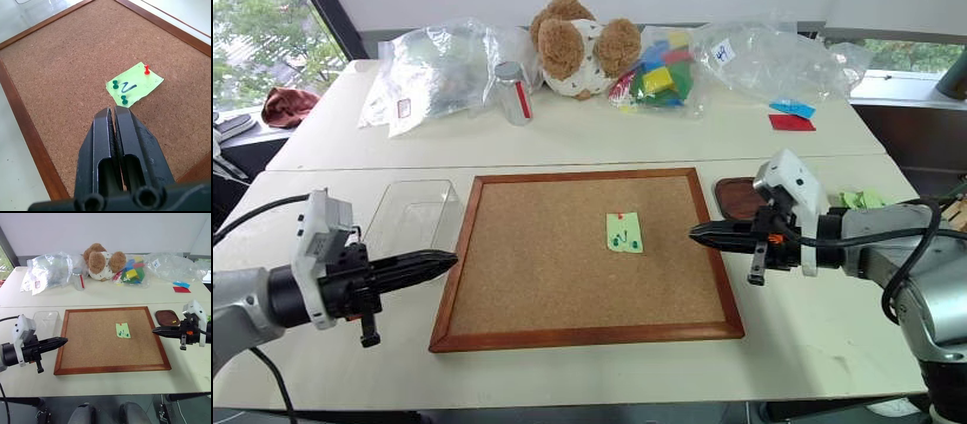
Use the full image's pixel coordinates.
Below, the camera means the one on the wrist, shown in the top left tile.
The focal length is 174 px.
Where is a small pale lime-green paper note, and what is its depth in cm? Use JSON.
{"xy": [134, 84], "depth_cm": 24.5}
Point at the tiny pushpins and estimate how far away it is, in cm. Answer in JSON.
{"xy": [125, 101], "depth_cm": 23.3}
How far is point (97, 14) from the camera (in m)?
0.352
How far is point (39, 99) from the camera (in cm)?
26.2
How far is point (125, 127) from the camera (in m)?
0.074
